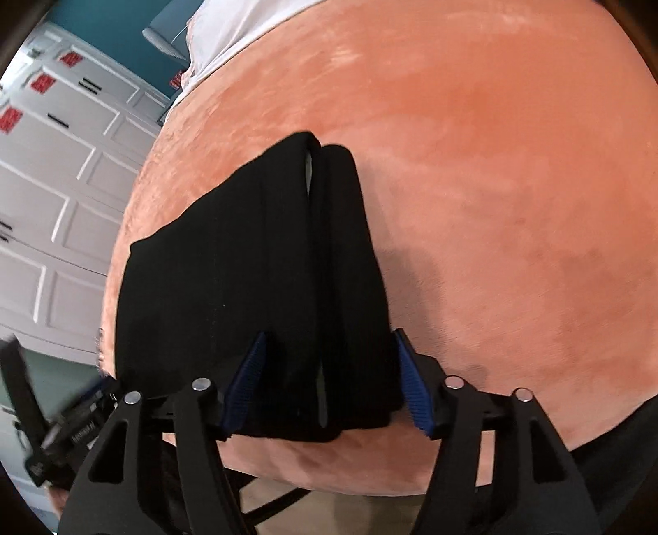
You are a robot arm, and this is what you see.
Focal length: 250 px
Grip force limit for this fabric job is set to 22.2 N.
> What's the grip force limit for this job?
The grip force limit is 22.2 N.
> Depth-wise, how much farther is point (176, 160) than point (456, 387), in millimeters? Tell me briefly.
344 mm more distance.
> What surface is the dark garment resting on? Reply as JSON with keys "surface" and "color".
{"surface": "plush bedding", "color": "peach-orange"}
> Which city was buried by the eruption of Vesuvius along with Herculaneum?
Pompeii
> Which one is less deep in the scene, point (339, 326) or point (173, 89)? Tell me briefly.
Point (339, 326) sits closer.
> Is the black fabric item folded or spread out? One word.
Folded
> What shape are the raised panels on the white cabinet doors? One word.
Rectangular
